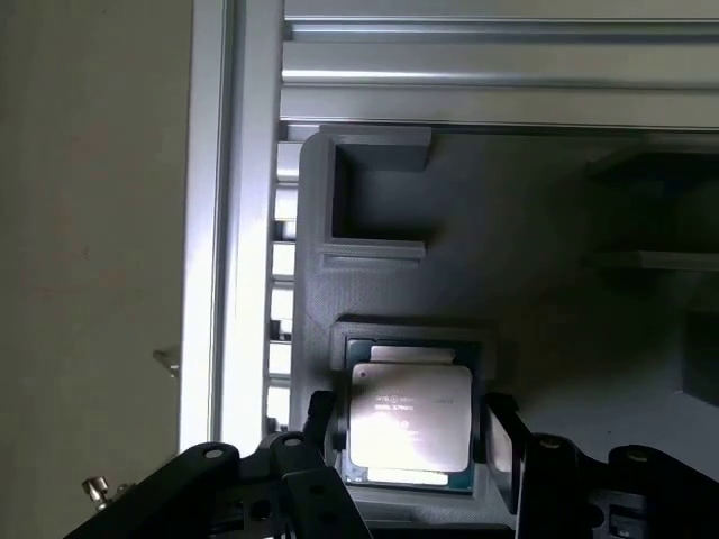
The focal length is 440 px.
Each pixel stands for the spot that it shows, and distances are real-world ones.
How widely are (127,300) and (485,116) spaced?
3.529ft

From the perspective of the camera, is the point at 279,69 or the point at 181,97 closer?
the point at 279,69

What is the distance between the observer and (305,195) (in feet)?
0.545

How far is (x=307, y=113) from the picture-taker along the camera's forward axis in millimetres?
173

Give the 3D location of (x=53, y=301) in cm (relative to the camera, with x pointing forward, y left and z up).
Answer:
(106.8, 74.6, -6.6)

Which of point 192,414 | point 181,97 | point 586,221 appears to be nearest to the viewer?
point 586,221

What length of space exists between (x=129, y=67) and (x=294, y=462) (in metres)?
1.217

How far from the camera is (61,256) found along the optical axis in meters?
1.066

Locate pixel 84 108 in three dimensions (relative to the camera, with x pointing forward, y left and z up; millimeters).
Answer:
(1059, 663, 402)

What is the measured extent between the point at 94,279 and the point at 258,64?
107.0 cm

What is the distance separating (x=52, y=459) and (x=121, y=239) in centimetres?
57.0

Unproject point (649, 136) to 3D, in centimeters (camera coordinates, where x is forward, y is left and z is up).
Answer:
(16.3, -10.8, 5.1)

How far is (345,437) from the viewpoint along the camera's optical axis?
0.160 meters

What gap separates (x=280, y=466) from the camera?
0.305ft

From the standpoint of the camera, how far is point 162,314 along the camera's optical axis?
3.422 feet

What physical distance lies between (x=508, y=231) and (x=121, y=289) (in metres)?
1.088

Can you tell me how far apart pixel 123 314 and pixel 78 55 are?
0.638 meters

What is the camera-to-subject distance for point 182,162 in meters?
1.038

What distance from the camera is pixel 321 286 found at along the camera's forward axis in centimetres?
16.7

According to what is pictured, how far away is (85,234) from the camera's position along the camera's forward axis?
1059 millimetres

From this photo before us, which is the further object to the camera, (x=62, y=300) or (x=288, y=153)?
(x=62, y=300)

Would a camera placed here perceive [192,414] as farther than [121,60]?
No

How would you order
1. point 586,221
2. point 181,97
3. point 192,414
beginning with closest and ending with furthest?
point 586,221 < point 192,414 < point 181,97
